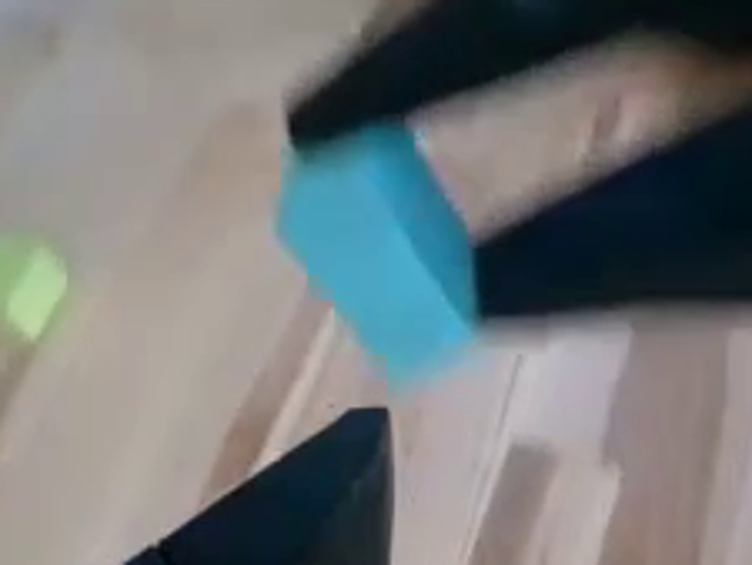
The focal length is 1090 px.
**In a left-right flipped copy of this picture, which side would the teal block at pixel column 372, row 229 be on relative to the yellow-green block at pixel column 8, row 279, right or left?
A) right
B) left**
B)

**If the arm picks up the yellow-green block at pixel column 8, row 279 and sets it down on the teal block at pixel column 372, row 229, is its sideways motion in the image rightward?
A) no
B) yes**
B)

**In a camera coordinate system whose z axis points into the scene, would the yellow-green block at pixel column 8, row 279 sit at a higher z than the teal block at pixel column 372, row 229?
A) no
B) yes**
B)

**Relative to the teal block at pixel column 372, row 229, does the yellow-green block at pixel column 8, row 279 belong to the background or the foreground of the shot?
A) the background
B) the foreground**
A)

